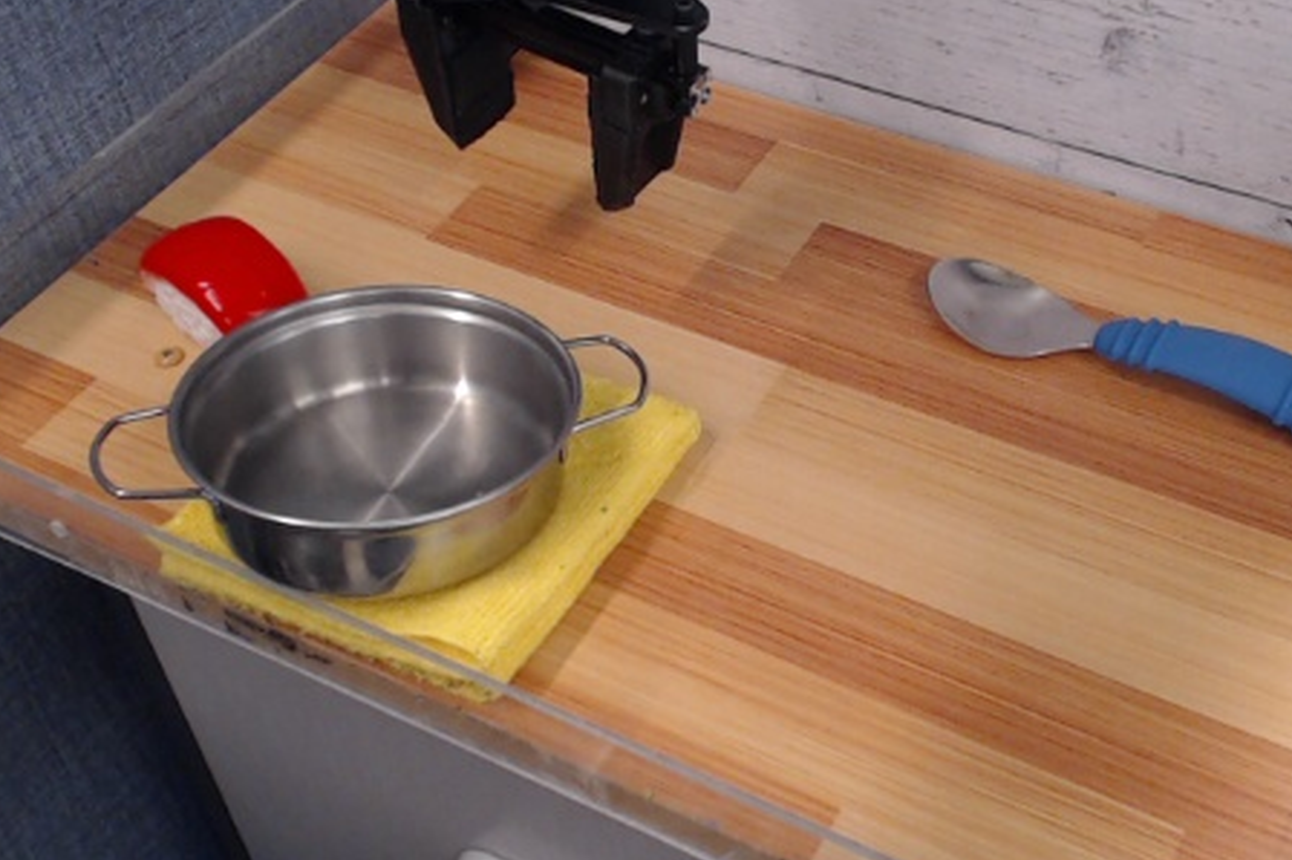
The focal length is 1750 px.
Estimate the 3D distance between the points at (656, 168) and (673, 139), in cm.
1.1
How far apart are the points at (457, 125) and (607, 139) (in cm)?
5.8
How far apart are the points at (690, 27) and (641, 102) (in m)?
0.03
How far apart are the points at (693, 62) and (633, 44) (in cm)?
1.6
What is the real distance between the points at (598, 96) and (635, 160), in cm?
2.1
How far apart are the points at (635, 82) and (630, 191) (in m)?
0.04
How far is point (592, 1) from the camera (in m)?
0.44
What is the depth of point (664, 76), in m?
0.45
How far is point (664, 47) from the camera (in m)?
0.45
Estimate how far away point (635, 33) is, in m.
0.45
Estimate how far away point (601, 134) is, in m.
0.46
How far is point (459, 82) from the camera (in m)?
0.49
